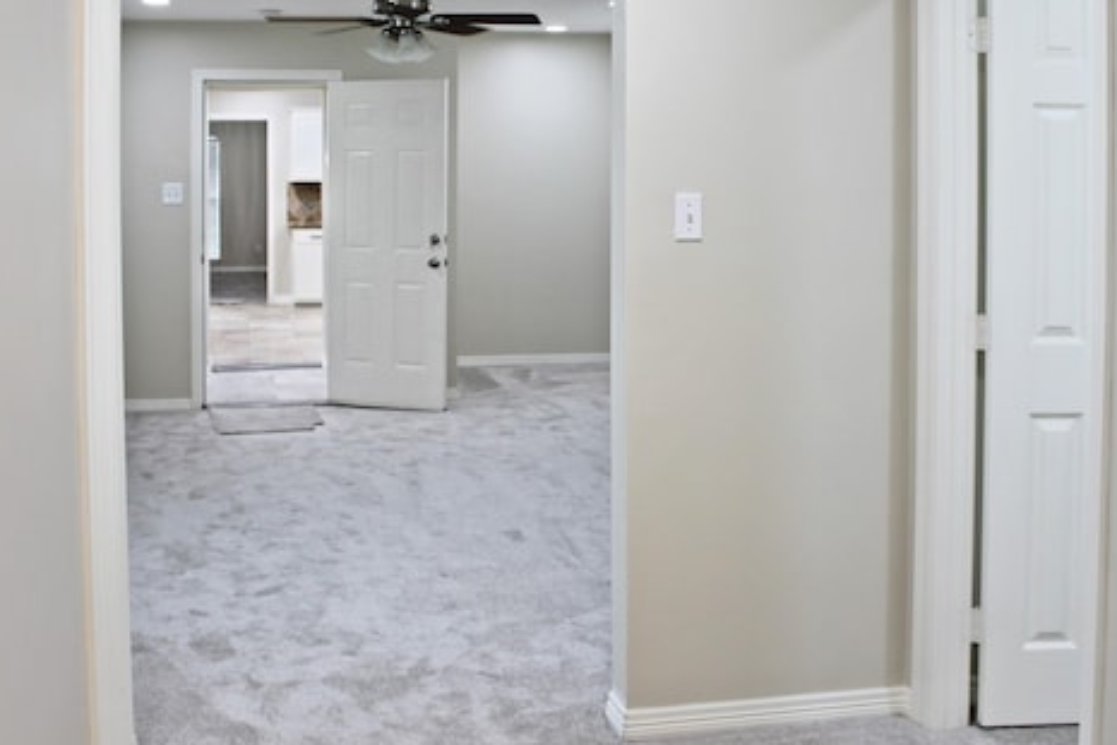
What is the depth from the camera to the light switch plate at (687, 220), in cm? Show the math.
Edges: (688, 191), (688, 242)
True span across the line of sight ≈ 12.5 cm
Span in the image = 242 - 191 = 51 px
Focal length ≈ 1330 px
Depth = focal length · true span / span in the image = 1330 · 12.5 / 51 = 326.0 cm
